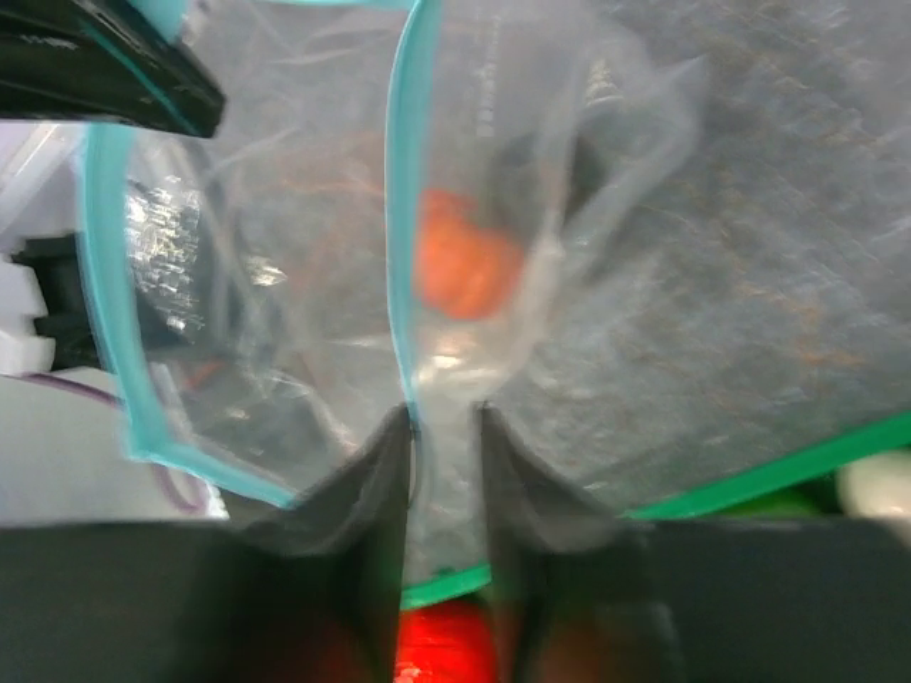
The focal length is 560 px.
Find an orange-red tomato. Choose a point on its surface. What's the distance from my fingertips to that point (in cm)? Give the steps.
Where the fingertips would meet: pixel (445, 420), depth ≈ 14.9 cm
Orange-red tomato: pixel (470, 263), depth ≈ 36.2 cm
Ahead = object depth - fingertip depth = 36.2 - 14.9 = 21.3 cm
Right of the fingertips ≈ 1.3 cm
Down from the fingertips ≈ -7.2 cm
Straight-line distance = √(ahead² + right² + down²) = √(21.3² + 1.3² + (-7.2)²) = 22.5 cm
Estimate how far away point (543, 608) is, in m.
0.06
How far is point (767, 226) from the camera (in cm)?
30.5
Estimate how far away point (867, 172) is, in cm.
28.6
